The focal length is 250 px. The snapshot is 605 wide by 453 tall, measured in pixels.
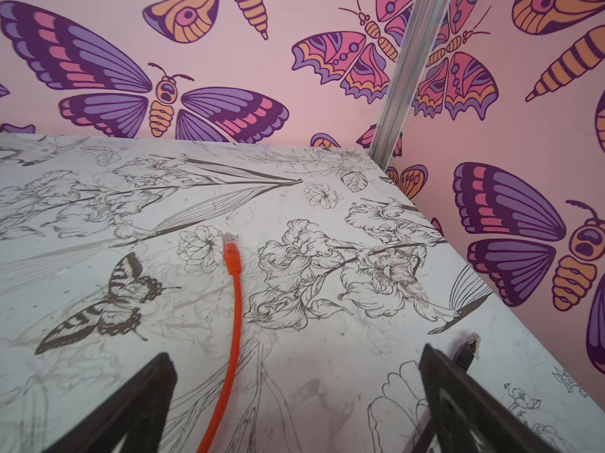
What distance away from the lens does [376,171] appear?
454mm

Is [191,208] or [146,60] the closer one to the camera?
[191,208]

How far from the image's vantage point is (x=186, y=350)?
18.5 centimetres

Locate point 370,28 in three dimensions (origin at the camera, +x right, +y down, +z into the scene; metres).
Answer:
(0.109, -0.300, 0.407)

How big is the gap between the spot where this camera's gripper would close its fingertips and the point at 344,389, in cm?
11.1

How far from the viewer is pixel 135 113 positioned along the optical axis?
15.50 inches

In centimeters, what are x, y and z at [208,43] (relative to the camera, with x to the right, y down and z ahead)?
(-13.8, -25.2, 36.6)

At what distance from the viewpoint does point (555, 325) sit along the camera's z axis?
0.27 m

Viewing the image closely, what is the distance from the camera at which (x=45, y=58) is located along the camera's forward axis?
331 millimetres

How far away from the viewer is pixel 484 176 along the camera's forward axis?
339mm

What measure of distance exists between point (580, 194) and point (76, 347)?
439 mm

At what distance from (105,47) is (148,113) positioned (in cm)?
8.8

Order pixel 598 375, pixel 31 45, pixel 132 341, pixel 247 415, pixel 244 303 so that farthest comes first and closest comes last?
pixel 31 45 > pixel 598 375 > pixel 244 303 > pixel 132 341 > pixel 247 415

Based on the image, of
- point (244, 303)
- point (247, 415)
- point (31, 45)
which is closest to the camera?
point (247, 415)

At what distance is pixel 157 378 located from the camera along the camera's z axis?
84 mm

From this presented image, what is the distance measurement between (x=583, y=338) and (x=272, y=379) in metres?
0.30

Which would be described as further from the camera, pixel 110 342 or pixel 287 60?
pixel 287 60

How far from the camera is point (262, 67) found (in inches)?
15.82

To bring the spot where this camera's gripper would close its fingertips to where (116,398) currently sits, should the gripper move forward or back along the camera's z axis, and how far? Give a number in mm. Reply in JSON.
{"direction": "back", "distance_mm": 25}

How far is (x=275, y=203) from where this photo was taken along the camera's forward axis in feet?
1.10

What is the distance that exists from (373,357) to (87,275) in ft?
0.81

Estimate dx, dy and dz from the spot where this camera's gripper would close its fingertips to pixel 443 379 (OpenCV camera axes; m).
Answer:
(0.048, -0.002, -0.011)

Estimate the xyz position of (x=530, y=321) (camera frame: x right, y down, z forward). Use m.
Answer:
(0.258, 0.100, 0.297)

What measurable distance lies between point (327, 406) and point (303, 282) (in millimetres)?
97

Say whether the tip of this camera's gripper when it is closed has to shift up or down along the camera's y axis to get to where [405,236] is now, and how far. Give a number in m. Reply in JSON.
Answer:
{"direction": "up", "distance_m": 0.037}

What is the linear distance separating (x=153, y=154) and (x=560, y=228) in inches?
19.91

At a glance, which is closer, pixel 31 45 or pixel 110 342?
pixel 110 342
